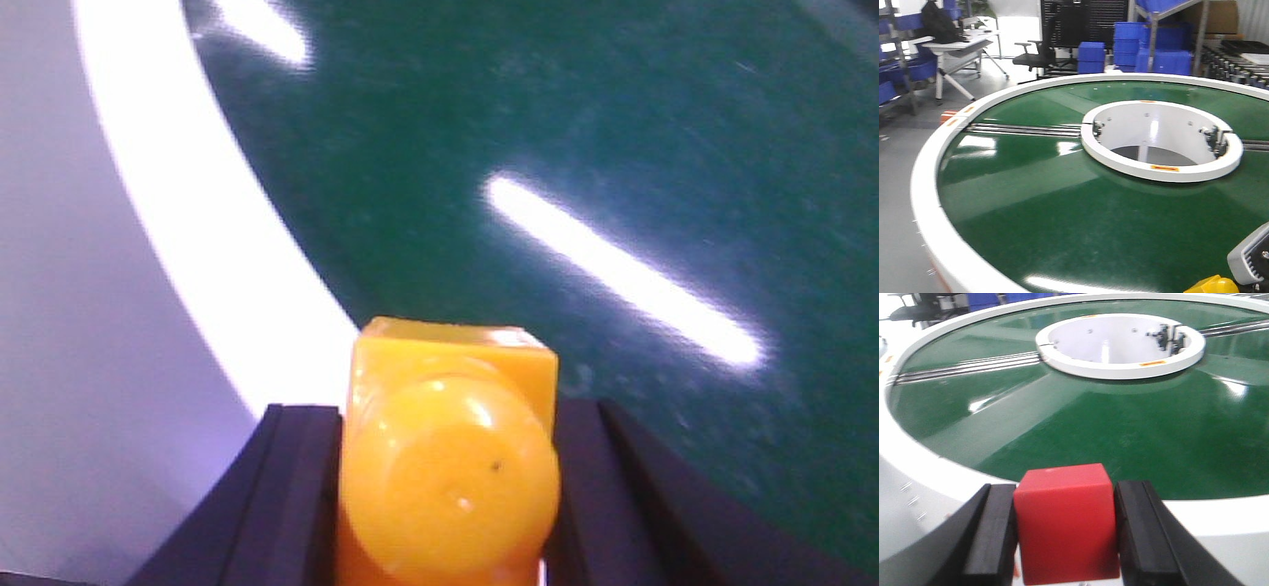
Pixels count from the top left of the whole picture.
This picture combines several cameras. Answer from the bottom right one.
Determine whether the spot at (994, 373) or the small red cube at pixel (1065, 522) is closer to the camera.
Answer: small red cube at pixel (1065, 522)
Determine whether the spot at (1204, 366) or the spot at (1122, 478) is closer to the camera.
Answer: spot at (1122, 478)
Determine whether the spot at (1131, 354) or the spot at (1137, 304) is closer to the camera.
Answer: spot at (1131, 354)
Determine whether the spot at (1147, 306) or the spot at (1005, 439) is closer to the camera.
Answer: spot at (1005, 439)
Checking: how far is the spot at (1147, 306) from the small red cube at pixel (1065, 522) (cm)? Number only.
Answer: 171.9
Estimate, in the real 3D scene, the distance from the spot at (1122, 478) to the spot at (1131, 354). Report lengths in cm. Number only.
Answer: 97.5
